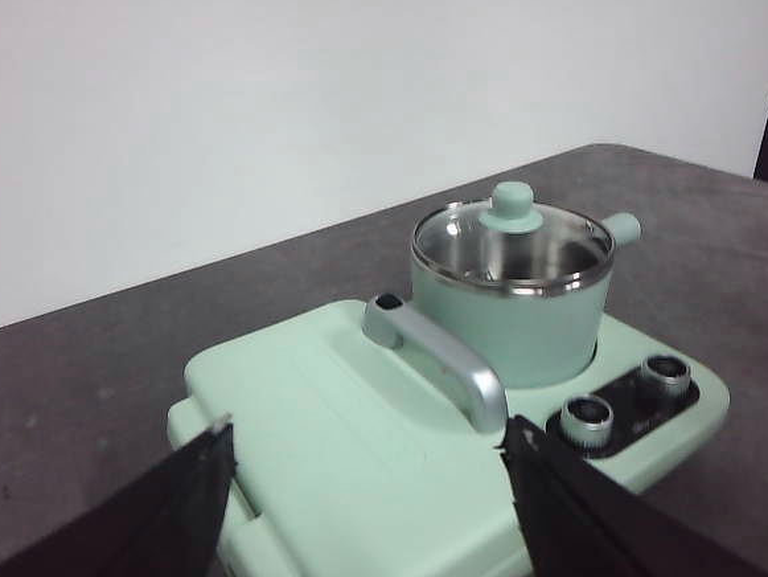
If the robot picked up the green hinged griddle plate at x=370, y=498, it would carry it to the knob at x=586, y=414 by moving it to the right in the frame.
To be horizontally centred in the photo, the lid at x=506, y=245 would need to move left.
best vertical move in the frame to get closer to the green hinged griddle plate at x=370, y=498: down
